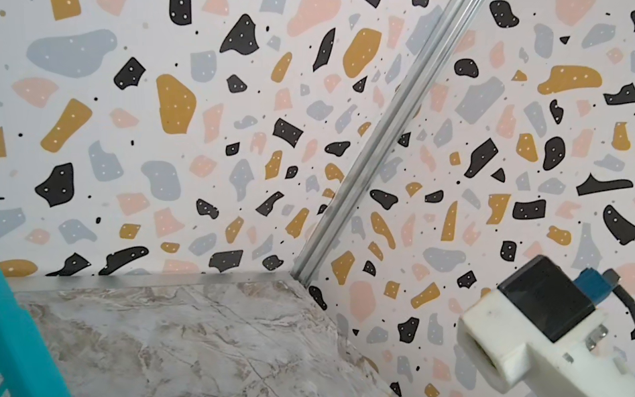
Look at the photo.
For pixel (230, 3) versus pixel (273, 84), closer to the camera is pixel (230, 3).
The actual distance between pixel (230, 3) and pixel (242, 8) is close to 14mm.
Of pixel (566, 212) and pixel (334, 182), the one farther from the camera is pixel (334, 182).
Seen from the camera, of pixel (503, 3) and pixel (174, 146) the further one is pixel (503, 3).
